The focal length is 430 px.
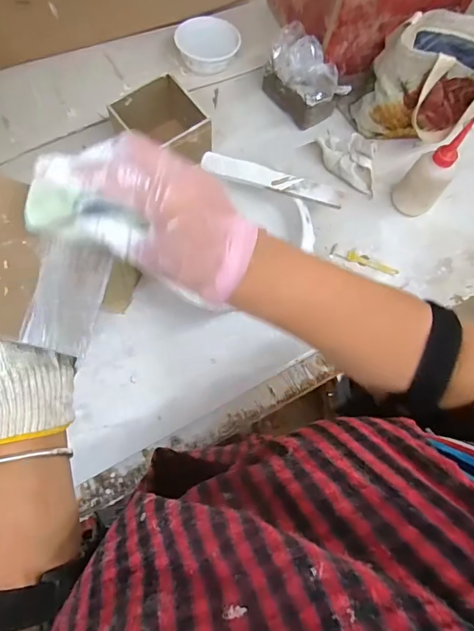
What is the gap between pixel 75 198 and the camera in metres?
0.248

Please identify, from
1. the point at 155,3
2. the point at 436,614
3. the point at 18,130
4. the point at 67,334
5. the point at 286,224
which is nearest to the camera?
the point at 436,614

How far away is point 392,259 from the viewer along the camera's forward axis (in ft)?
2.214

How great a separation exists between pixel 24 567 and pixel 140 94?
2.001 feet

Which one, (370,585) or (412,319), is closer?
(370,585)

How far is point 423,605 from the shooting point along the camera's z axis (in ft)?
0.498

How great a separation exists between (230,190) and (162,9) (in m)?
0.478

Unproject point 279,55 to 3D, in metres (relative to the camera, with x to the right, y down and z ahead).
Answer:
(0.065, -0.400, 0.647)

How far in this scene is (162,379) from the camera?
0.582 metres

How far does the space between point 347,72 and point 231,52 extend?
0.700ft

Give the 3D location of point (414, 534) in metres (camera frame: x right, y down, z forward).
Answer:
(0.070, 0.086, 0.179)

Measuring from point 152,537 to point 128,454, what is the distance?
13.86 inches

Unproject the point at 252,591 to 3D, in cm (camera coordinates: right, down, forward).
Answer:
(0.6, 11.1, 18.1)

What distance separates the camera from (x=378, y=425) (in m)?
0.256

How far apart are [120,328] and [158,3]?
0.664 metres

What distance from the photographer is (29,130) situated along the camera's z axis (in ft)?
2.320

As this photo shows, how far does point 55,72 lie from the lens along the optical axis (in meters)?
0.746

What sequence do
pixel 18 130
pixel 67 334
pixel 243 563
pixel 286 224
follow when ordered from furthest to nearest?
pixel 18 130
pixel 286 224
pixel 67 334
pixel 243 563

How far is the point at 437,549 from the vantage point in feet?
0.560

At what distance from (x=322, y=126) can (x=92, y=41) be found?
461 millimetres

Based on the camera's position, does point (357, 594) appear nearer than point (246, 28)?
Yes

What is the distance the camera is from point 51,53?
0.761m

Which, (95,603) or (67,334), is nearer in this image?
(95,603)
